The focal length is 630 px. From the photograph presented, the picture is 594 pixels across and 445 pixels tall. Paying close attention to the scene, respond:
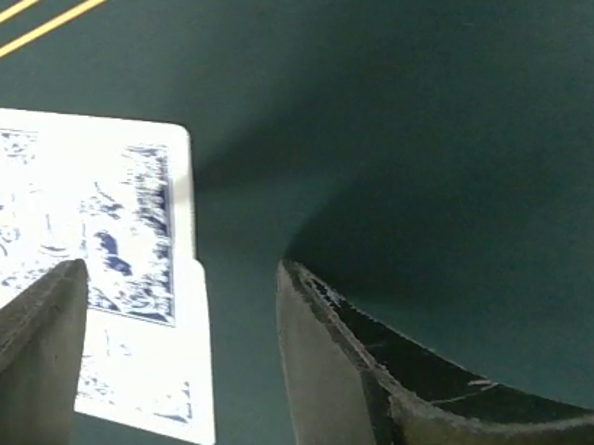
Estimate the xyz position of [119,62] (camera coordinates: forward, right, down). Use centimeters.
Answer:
(14.0, -4.1, -3.7)

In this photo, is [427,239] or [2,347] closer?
[2,347]

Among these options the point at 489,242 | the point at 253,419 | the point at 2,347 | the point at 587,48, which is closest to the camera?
the point at 2,347

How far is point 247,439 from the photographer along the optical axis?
18.0 cm

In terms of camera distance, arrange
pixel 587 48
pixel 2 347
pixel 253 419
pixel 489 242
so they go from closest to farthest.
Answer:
1. pixel 2 347
2. pixel 587 48
3. pixel 489 242
4. pixel 253 419

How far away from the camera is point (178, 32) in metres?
0.133

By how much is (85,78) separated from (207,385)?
0.089m

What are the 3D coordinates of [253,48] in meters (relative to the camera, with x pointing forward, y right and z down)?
(0.131, -0.009, -0.037)

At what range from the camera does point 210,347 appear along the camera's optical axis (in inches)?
6.62

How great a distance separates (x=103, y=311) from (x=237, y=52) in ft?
0.280

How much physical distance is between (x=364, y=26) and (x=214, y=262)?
0.067 meters

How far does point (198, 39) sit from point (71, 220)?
0.063m

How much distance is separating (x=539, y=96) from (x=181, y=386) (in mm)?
117

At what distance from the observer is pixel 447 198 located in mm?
135

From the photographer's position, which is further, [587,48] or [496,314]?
[496,314]

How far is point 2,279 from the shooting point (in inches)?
7.08

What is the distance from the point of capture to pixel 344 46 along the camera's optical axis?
126 millimetres

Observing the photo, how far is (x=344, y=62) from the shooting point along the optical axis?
12.8 cm

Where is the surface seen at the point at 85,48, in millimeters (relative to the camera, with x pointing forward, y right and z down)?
(140, -50, -41)

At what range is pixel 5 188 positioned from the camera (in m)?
0.165

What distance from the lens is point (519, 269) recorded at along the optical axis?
0.137 meters

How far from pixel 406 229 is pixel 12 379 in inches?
3.41

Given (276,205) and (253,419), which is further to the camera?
(253,419)
